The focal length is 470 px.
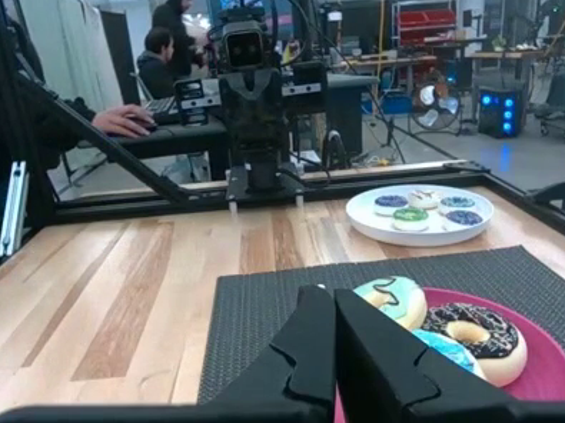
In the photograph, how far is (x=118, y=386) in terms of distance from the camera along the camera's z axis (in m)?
0.365

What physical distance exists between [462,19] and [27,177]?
3718 mm

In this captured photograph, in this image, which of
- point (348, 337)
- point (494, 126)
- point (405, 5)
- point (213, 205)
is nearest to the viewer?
point (348, 337)

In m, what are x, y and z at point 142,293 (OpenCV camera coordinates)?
(-0.153, 0.090, 0.508)

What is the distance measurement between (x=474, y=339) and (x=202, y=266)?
32.7 centimetres

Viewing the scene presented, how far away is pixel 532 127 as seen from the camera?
13.511 ft

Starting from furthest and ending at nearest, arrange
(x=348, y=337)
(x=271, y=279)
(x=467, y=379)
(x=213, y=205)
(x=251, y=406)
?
1. (x=213, y=205)
2. (x=271, y=279)
3. (x=348, y=337)
4. (x=467, y=379)
5. (x=251, y=406)

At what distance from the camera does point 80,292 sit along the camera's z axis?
1.717ft

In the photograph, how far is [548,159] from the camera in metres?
3.308

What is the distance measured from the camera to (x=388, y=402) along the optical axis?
6.5 centimetres

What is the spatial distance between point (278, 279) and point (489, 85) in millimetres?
3862

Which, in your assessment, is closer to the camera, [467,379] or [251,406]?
[251,406]

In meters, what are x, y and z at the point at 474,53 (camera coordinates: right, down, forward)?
(1.504, -1.238, 3.667)

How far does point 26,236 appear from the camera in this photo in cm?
70.9

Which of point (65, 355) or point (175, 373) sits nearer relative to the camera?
point (175, 373)

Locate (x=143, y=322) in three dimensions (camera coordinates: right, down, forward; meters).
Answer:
(-0.135, 0.108, 0.453)

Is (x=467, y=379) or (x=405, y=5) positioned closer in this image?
(x=467, y=379)

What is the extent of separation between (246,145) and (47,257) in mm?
326

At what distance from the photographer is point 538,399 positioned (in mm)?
296

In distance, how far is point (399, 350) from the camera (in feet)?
0.242

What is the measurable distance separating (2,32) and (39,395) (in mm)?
543

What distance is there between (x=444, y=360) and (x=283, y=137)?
68.1 cm

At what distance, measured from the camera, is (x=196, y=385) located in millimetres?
359
